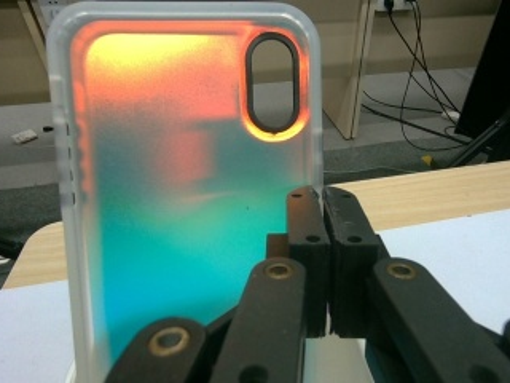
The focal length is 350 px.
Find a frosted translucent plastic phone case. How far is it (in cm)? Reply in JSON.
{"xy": [180, 176], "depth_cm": 13.0}
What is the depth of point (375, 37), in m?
1.415
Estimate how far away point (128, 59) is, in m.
0.116
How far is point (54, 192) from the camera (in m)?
1.294
